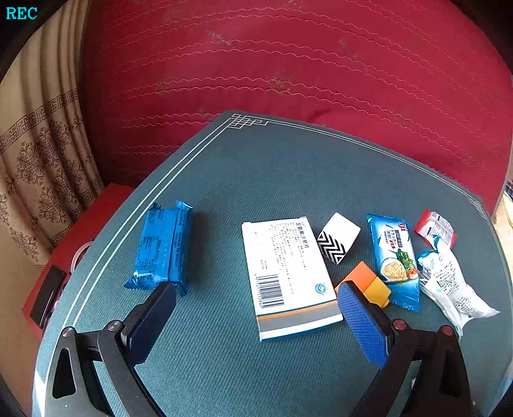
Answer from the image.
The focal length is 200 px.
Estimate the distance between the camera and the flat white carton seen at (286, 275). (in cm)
The distance between the camera and the flat white carton seen at (286, 275) comes out to 15.0 centimeters.
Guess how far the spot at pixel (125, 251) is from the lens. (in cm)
The scene depth at the spot at pixel (125, 251) is 17.6 centimeters.
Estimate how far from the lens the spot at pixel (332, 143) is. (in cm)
From the lens, the spot at pixel (332, 143) is about 33.8 centimeters away.
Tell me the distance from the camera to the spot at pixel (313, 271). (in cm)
From the lens, the spot at pixel (313, 271) is about 15.2 centimeters away.
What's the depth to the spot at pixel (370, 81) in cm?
Seen from the camera, the spot at pixel (370, 81) lies at a depth of 32.1 centimeters.
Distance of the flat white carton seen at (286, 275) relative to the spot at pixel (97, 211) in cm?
The real-world distance between the spot at pixel (97, 211) and the flat white carton seen at (286, 275) is approximately 56.9 centimeters.
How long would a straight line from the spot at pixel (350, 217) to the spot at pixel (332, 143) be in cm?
Straight-line distance, the spot at pixel (350, 217) to the spot at pixel (332, 143): 19.2 centimeters.
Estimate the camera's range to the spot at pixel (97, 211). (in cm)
The distance between the lens and the spot at pixel (97, 211) is 43.6 centimeters.
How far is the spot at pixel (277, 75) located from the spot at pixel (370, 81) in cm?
The actual distance between the spot at pixel (277, 75) and the spot at pixel (370, 81) is close to 22.7 centimeters.
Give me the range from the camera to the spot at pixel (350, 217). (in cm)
Judging by eye, the spot at pixel (350, 217) is 22.0 centimeters from the camera.
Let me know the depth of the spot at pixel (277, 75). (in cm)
The camera sees the spot at pixel (277, 75) at a depth of 36.2 centimeters.
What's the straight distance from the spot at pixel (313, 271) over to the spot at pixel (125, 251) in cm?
distance from the spot at pixel (313, 271) to the spot at pixel (125, 251) is roughly 18.8 centimeters
